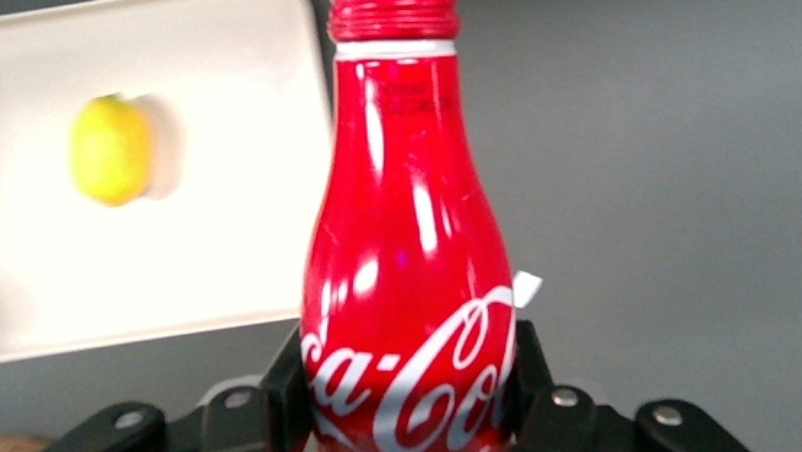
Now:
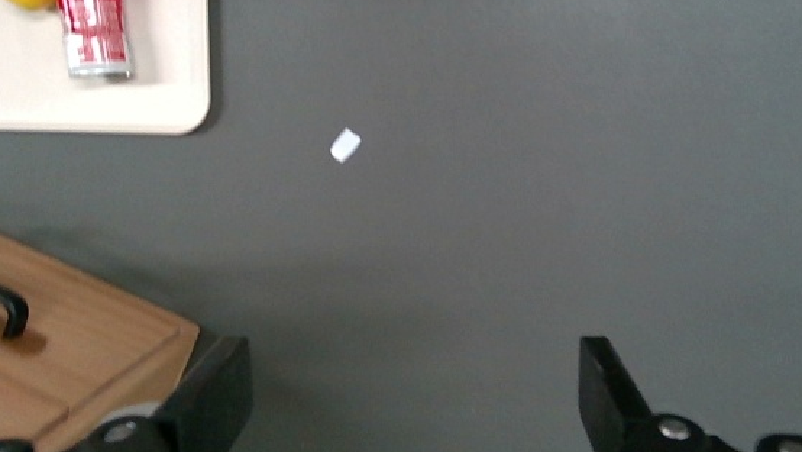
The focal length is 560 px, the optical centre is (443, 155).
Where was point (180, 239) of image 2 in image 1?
hidden
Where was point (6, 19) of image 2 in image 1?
[88, 213]
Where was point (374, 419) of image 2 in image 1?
out of view
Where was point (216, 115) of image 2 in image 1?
hidden
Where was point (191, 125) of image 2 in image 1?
hidden
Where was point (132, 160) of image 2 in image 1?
[267, 355]
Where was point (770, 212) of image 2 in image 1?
out of view
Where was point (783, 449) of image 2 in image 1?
on the gripper
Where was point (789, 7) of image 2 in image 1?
out of view
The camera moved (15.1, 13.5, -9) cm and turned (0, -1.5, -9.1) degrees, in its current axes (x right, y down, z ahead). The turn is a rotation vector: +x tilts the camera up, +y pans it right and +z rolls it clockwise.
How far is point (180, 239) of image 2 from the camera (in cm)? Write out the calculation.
Match in image 1: hidden, so can't triangulate
Estimated depth ≈ 54.8 cm
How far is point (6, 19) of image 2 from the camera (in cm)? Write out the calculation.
Match in image 1: (88, 213)
Lens distortion: small
With the camera's turn undone = (88, 213) rotated by (0, 1.5, 9.1) degrees = (104, 157)
Parallax in y = 157 - 19 = 138 px
Pixels from centre = 157 - 155 = 2 px
Depth = (focal length * move down - pixels from centre * move ahead) / parallax = (560 * 13.5 - 2 * (-9)) / 138 = (7560 - (-18)) / 138 = 7578 / 138 = 54.9 cm
